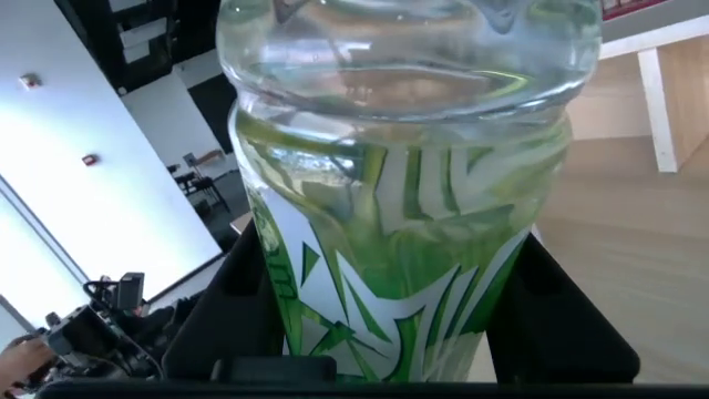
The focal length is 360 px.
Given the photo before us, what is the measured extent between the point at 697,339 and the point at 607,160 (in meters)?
0.323

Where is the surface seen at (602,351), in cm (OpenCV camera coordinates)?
(4.5, 2.7, 6.5)

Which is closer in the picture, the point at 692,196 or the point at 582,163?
the point at 692,196

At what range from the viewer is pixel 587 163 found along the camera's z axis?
53.9 cm

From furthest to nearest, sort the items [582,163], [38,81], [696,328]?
[38,81]
[582,163]
[696,328]

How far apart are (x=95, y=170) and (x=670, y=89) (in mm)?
3809

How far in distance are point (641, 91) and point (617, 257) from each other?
279mm

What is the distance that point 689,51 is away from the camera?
1.323 ft

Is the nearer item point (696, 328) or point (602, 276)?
point (696, 328)

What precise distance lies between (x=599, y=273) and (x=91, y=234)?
380.0 cm

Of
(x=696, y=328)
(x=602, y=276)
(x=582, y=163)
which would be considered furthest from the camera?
(x=582, y=163)

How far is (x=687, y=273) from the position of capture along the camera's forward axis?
31.2 centimetres

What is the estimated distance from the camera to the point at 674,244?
343 mm

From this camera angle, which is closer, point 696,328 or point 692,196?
point 696,328

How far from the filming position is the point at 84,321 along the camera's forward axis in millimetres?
503

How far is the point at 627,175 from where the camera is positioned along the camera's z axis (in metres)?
0.466

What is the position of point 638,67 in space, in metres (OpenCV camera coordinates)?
(0.384, -0.180, 0.478)

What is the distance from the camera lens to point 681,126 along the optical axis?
0.418 metres

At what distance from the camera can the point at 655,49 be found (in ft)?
1.241

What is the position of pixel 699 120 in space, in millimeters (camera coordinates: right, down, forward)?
(420, -99, 432)

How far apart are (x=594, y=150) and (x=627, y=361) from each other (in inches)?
23.95

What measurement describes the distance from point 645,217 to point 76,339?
719 mm

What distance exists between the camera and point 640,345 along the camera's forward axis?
0.279m
